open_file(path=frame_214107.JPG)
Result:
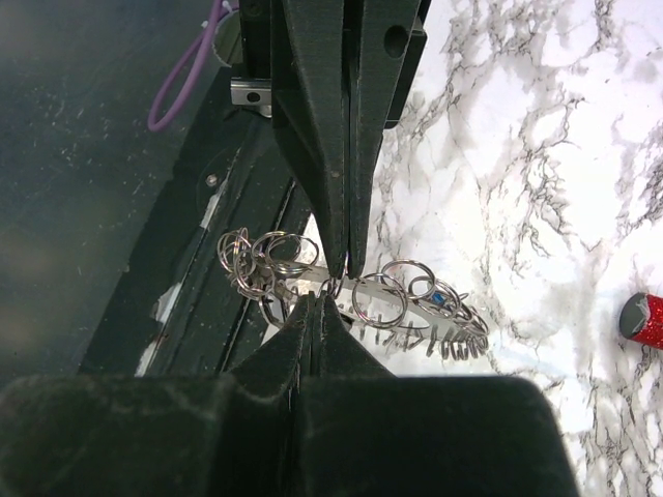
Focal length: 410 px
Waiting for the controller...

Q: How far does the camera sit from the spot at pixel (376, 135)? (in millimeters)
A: 137 mm from the camera.
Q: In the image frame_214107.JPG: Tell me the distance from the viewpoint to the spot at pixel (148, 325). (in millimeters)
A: Around 372 mm.
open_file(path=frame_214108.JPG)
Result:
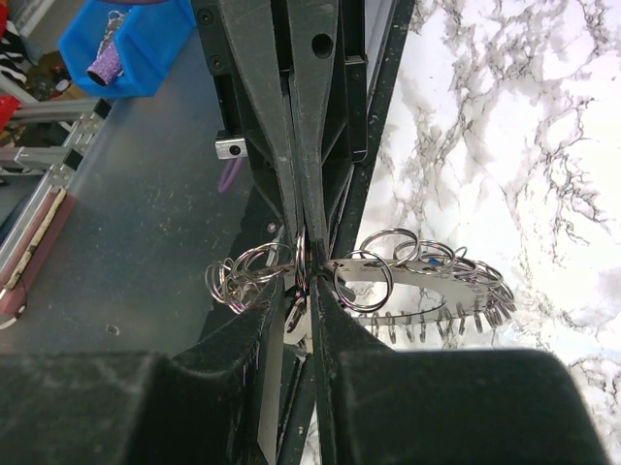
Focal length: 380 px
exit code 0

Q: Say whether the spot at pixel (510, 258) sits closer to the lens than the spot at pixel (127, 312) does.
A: Yes.
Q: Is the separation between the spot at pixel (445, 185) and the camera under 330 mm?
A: No.
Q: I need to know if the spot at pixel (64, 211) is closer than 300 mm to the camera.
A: No.
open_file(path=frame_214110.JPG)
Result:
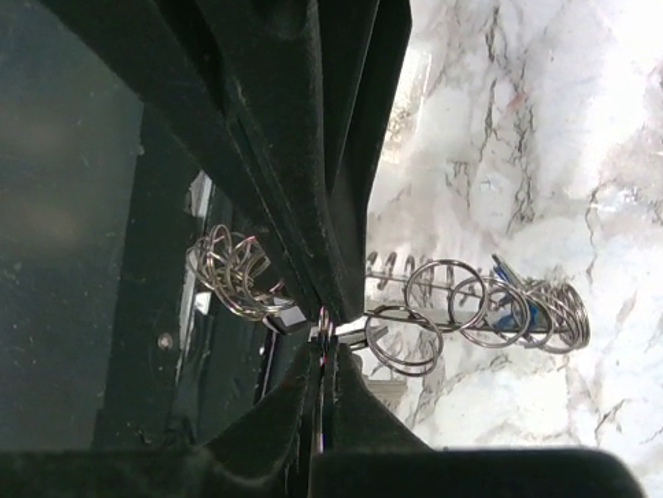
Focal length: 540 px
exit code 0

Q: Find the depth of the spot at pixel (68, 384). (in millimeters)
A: Its depth is about 423 mm.
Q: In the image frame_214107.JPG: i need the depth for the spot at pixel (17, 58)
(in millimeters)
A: Looks like 486 mm.
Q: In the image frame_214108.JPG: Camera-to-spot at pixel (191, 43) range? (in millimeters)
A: Depth: 721 mm.
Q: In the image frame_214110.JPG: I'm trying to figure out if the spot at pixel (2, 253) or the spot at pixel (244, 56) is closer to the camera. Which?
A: The spot at pixel (244, 56) is nearer the lens.
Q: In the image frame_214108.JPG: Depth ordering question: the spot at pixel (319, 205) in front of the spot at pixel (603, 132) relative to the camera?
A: Yes.
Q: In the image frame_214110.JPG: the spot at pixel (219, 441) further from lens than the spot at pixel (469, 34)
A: No.
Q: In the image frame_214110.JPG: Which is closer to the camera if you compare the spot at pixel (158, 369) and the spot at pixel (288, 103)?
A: The nearer one is the spot at pixel (288, 103).
